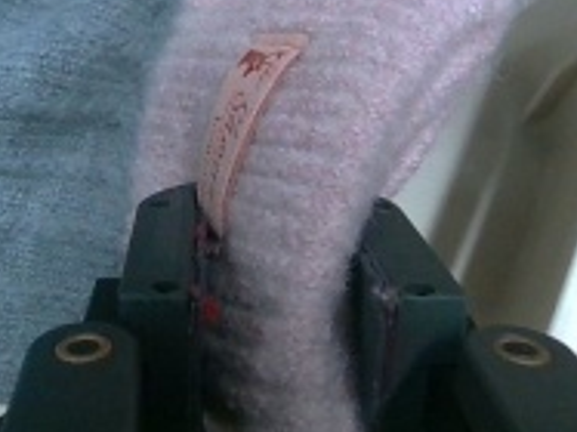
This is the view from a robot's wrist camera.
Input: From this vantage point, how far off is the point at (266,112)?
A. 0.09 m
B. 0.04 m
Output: A. 0.09 m
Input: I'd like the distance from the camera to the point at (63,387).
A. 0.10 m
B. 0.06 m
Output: B. 0.06 m
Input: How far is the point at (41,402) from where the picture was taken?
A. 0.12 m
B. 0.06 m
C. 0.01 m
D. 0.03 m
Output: B. 0.06 m
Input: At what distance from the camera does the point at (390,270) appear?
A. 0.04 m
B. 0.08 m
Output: B. 0.08 m
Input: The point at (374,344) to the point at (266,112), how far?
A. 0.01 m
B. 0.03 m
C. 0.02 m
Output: B. 0.03 m
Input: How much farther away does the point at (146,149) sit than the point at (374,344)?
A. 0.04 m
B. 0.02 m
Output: A. 0.04 m
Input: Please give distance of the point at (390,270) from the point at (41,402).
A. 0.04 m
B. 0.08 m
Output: A. 0.04 m
